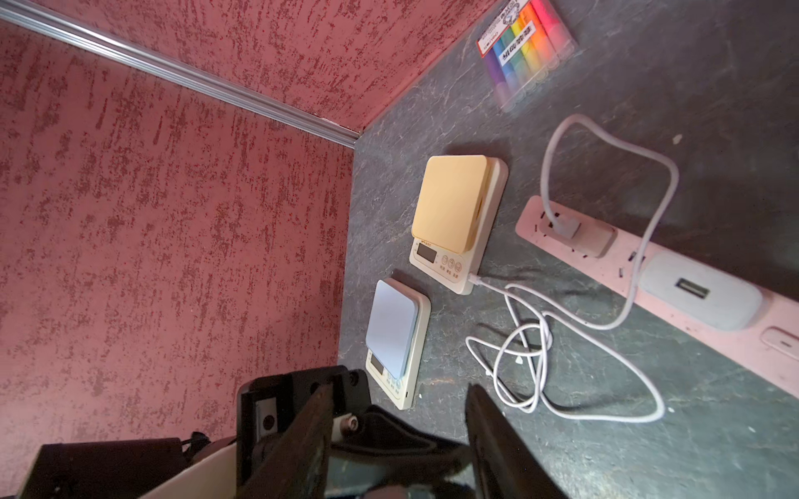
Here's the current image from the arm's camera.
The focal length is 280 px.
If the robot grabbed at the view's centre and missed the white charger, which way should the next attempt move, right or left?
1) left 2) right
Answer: 2
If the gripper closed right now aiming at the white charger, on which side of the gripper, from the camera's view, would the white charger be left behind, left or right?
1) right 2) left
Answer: 1
